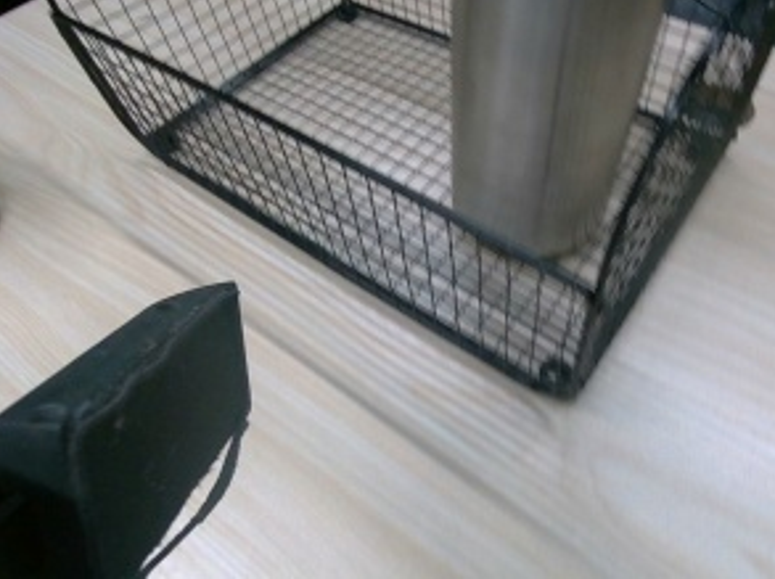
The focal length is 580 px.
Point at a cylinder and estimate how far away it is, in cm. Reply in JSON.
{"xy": [556, 3], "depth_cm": 19.5}
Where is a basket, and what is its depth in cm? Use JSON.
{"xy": [260, 51], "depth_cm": 44.4}
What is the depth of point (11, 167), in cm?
37.6
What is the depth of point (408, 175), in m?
0.36
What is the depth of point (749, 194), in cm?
34.1
